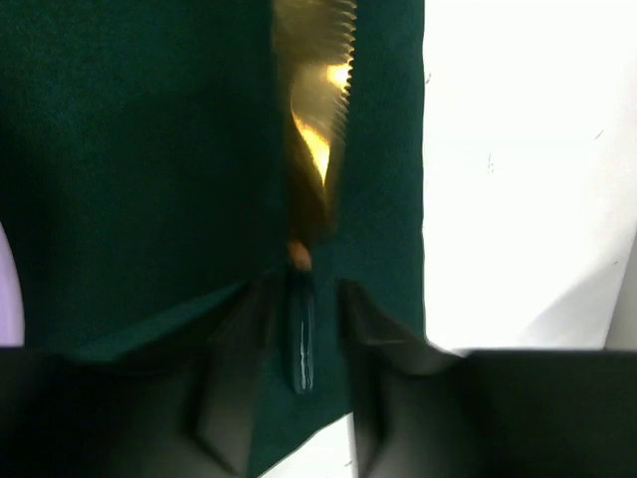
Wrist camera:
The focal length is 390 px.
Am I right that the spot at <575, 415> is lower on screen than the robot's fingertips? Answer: Yes.
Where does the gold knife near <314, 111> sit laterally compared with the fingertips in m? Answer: Right by 0.004m.
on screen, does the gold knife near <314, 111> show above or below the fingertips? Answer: Above.
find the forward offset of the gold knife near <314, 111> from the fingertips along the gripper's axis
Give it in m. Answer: 0.042m.
